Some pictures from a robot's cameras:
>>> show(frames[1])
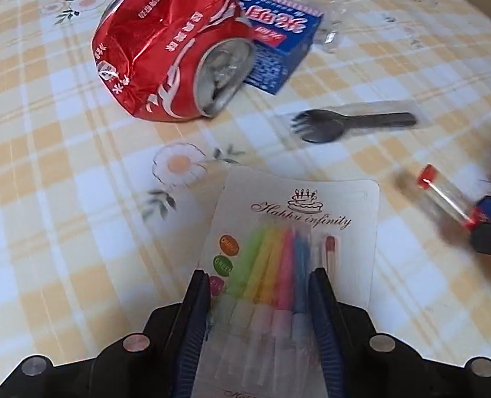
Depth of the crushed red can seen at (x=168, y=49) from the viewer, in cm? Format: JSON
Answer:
{"estimate_cm": 18.3}
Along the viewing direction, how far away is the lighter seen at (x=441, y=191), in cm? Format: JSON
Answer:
{"estimate_cm": 17.0}
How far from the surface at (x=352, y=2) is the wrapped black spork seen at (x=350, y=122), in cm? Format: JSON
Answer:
{"estimate_cm": 22.7}
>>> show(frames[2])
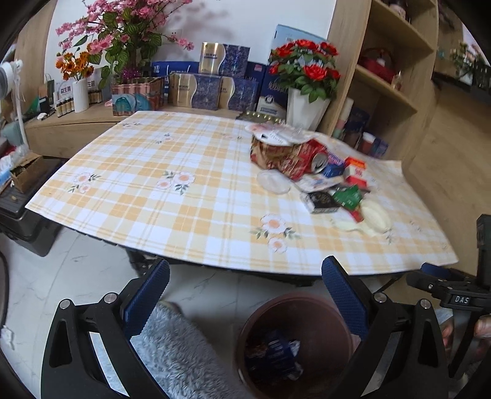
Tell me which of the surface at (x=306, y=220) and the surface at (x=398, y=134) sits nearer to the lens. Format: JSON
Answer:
{"estimate": "surface at (x=306, y=220)"}
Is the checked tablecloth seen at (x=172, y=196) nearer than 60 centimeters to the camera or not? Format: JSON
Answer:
{"estimate": true}
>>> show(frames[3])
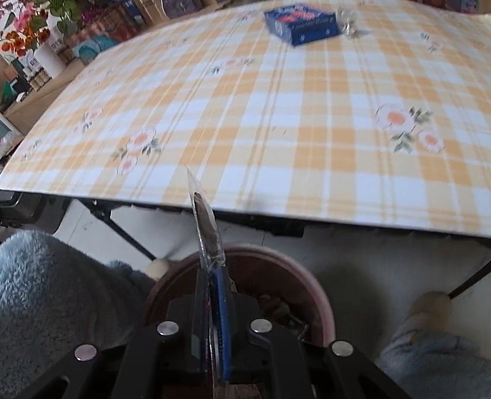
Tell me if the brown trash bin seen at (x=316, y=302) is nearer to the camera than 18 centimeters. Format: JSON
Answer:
{"estimate": false}
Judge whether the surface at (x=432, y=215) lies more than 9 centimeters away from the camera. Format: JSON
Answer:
{"estimate": true}
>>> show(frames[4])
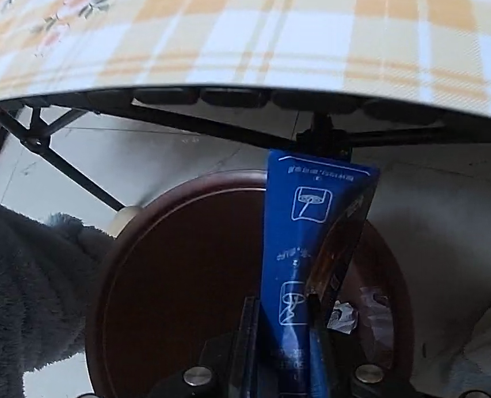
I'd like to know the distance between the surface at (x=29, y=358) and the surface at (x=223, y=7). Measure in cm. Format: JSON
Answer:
{"estimate_cm": 32.0}
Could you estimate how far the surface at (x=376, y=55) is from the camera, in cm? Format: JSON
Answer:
{"estimate_cm": 11.0}
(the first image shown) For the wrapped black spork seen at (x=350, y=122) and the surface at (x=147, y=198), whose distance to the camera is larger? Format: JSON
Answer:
{"estimate": "wrapped black spork seen at (x=350, y=122)"}
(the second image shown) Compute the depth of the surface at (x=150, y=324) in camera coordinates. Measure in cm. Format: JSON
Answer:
{"estimate_cm": 13.4}
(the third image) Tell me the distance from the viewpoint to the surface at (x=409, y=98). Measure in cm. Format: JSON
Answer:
{"estimate_cm": 21.4}
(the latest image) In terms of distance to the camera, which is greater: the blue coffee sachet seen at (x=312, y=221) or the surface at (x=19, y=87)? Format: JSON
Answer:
{"estimate": "surface at (x=19, y=87)"}
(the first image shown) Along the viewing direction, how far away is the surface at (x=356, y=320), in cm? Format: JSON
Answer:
{"estimate_cm": 9.2}
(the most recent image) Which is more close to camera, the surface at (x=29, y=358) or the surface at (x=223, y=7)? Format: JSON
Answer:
{"estimate": "surface at (x=223, y=7)"}
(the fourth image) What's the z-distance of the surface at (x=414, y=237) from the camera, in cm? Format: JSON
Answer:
{"estimate_cm": 54.9}
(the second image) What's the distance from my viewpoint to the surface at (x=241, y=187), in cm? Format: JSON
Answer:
{"estimate_cm": 33.0}
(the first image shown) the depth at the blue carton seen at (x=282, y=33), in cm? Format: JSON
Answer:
{"estimate_cm": 22.2}
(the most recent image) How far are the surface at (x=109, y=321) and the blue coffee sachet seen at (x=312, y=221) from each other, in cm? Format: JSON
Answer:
{"estimate_cm": 24.3}
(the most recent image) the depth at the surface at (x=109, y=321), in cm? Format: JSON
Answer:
{"estimate_cm": 28.2}
